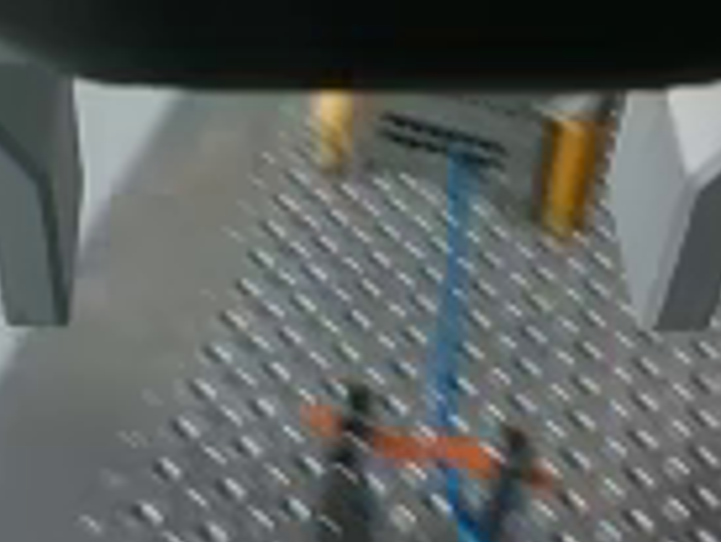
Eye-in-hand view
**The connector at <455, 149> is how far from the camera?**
Approx. 14.1 in

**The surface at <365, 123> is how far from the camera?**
Approx. 14.3 in

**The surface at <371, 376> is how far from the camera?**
Approx. 21.2 in

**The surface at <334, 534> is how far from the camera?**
Approx. 10.8 in

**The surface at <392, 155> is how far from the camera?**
Approx. 14.3 in

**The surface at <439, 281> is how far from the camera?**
Approx. 23.3 in

